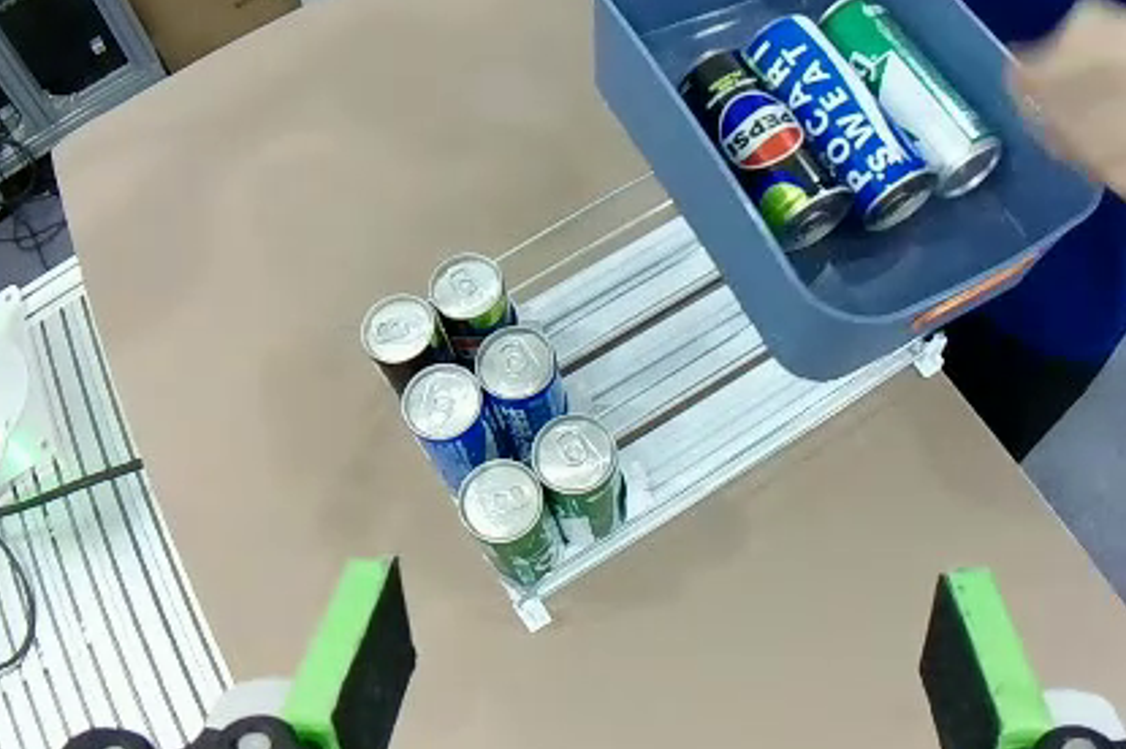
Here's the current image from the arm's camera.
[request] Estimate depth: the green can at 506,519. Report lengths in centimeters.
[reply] 57.0 centimeters
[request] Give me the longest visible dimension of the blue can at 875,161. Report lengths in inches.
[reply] 5.4 inches
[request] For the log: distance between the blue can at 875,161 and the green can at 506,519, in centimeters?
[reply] 29.7 centimeters
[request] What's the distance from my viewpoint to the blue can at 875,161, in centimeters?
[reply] 51.6 centimeters
